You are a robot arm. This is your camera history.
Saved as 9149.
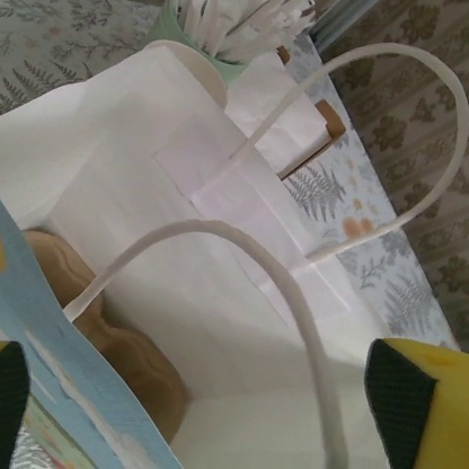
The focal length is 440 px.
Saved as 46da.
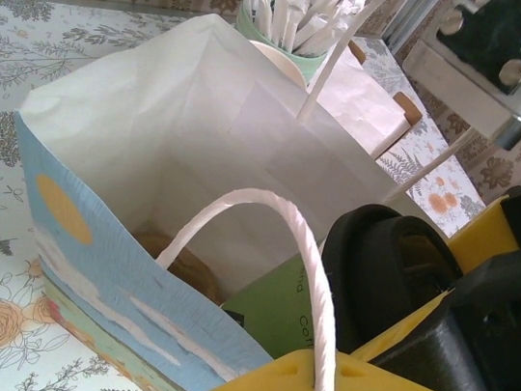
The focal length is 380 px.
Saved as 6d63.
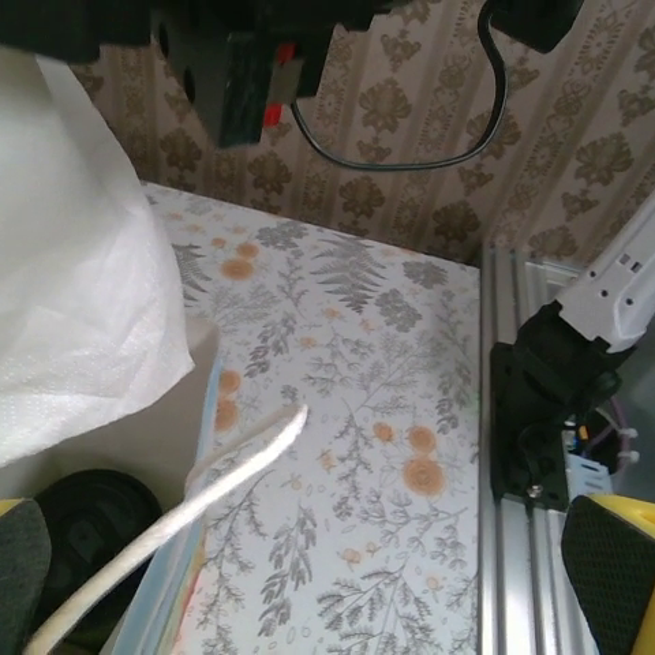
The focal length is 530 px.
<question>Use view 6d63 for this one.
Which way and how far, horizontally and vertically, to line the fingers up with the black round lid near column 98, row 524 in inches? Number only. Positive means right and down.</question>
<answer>[-4, 6]</answer>
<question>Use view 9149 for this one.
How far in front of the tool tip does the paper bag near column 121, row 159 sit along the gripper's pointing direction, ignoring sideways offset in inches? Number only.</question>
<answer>7</answer>
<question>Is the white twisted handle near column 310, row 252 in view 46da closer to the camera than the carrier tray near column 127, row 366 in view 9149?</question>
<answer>yep</answer>
